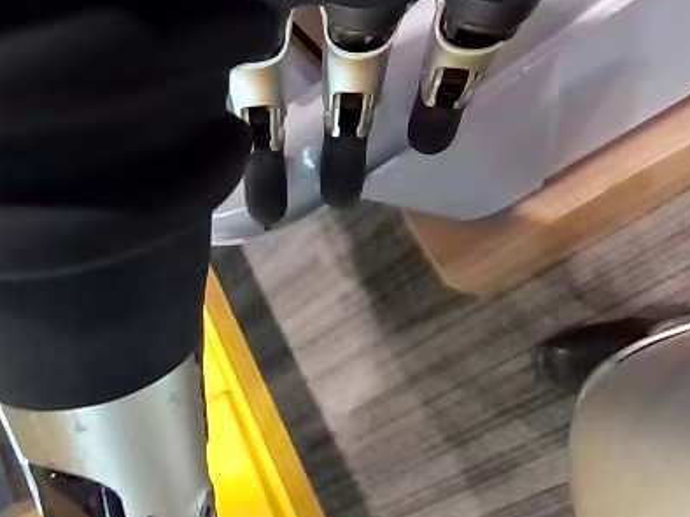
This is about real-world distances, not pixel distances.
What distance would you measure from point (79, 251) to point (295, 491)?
457 millimetres

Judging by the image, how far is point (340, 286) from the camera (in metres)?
0.676

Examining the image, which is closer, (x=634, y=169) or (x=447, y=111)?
(x=447, y=111)

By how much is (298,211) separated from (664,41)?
0.201 metres

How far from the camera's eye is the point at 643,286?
557mm

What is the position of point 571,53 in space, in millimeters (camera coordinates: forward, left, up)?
(252, -97, 89)

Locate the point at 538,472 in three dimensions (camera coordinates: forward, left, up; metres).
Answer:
(0.572, -0.197, -0.222)

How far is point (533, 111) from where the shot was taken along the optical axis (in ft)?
0.945

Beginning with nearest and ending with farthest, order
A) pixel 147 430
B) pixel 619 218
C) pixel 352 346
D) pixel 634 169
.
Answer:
pixel 147 430
pixel 634 169
pixel 619 218
pixel 352 346

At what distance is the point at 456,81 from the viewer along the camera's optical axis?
0.143 metres

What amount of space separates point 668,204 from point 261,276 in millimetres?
456

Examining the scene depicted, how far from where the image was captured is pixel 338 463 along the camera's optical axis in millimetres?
654

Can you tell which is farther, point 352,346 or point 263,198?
point 352,346

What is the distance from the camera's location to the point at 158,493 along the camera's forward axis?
76 millimetres

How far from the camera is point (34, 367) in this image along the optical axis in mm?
62

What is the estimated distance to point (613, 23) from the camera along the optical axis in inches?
9.61

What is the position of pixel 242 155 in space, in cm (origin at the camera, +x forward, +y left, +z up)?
(7.1, 1.4, 1.4)

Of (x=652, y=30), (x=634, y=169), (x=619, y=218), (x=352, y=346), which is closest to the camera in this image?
(x=652, y=30)

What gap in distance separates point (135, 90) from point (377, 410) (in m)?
0.625

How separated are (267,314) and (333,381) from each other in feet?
0.424

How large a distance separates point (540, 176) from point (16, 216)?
0.392 meters

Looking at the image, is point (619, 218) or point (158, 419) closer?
point (158, 419)

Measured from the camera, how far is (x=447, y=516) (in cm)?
60.1
